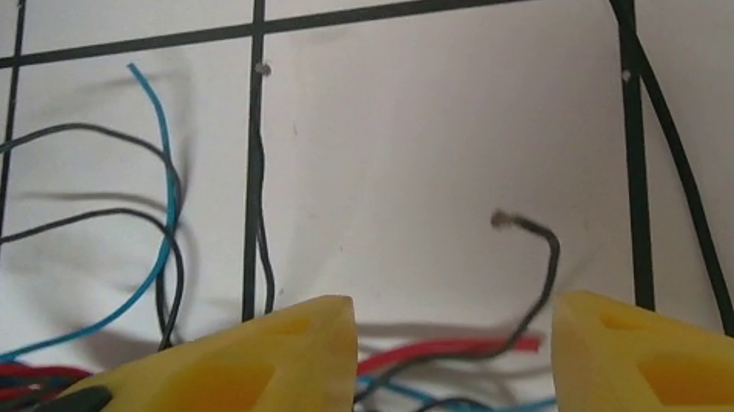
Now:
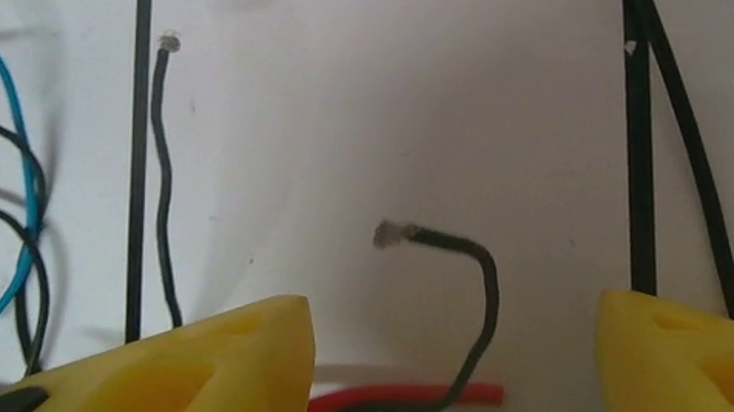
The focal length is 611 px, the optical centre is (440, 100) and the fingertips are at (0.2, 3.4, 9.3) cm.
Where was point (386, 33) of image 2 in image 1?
[441, 70]
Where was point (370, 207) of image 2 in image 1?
[427, 204]
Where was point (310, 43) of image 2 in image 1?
[383, 80]
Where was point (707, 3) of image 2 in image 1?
[681, 43]
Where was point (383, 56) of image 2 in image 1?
[438, 88]
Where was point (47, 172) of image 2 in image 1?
[182, 181]
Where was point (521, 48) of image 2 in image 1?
[544, 79]
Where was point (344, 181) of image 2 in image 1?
[408, 184]
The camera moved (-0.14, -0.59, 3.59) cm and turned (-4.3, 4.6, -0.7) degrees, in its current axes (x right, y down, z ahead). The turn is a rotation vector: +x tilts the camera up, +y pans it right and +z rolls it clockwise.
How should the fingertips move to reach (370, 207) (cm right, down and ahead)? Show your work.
Same point in image 1: (427, 204)
Lens distortion: small
Corrected for the turn = (427, 204) rotated by (4.3, -4.6, 0.7) degrees = (377, 157)
Shift in y = 157 - 207 = -50 px
Pixels from centre = 157 - 100 = 57 px
Depth = (focal length × move down - pixels from centre × move ahead) / shift = (611 × (-0.59) - 57 × 3.59) / (-50) = (-360.49 - 204.63) / (-50) = -565.12 / (-50) = 11.3 cm
Right of the camera = (x - centre x) × depth / focal length = (370 - 440) × 11.3 / 611 = -1.3 cm
Down from the camera = (y - centre y) × depth / focal length = (207 - 100) × 11.3 / 611 = 2.0 cm
Offset = (right, down, depth) - fingertips = (-1.3, 2.0, 11.3) - (0.2, 3.4, 9.3) = (-1.5, -1.4, 2.0) cm
Would closing now pinch that exact spot? no
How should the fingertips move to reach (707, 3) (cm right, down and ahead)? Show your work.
Same point in image 1: (681, 43)
Lens distortion: small
Corrected for the turn = (681, 43) rotated by (4.3, -4.6, 0.7) degrees = (629, 1)
Shift in x = 629 - 707 = -78 px
Pixels from centre = 629 - 440 = 189 px
Depth = (focal length × move right - pixels from centre × move ahead) / shift = (611 × (-0.14) - 189 × 3.59) / (-78) = (-85.54 - 678.51) / (-78) = -764.05 / (-78) = 9.8 cm
Right of the camera = (x - centre x) × depth / focal length = (707 - 440) × 9.8 / 611 = 4.3 cm
Down from the camera = (y - centre y) × depth / focal length = (3 - 100) × 9.8 / 611 = -1.6 cm
Offset = (right, down, depth) - fingertips = (4.3, -1.6, 9.8) - (0.2, 3.4, 9.3) = (4.1, -5.0, 0.5) cm
Would closing now pinch that exact spot? no
